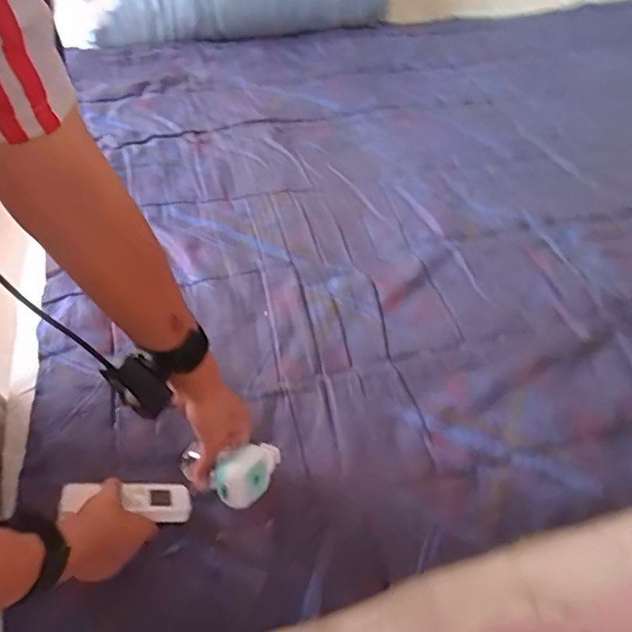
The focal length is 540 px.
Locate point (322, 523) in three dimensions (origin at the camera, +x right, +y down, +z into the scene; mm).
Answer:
(7, 237, 638)

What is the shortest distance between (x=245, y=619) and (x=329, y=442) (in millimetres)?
217

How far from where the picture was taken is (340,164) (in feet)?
3.33

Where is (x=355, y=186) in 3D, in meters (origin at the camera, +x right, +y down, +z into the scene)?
(0.073, -0.241, 0.991)

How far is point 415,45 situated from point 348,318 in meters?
0.89

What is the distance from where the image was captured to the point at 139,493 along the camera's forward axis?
59.5 centimetres

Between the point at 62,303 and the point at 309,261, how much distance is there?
0.38 metres

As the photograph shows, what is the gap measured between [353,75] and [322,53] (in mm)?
123

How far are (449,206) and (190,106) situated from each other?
22.29 inches

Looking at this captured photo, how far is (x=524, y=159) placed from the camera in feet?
3.58

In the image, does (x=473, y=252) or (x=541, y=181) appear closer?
(x=473, y=252)

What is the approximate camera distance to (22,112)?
27.6 cm

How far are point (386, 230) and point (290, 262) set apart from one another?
0.19m

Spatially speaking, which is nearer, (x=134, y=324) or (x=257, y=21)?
(x=134, y=324)

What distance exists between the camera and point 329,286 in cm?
83.5

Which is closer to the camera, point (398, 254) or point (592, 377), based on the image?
point (592, 377)

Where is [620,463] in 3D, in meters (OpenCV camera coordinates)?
(0.371, 0.179, 0.687)

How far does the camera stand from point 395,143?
1.05 metres

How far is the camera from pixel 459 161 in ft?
3.46

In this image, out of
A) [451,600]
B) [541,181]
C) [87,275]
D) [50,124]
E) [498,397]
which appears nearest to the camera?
[50,124]

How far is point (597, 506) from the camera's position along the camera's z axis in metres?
0.66

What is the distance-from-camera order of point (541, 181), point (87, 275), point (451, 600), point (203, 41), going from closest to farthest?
point (87, 275)
point (451, 600)
point (541, 181)
point (203, 41)

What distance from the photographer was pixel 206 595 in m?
0.57
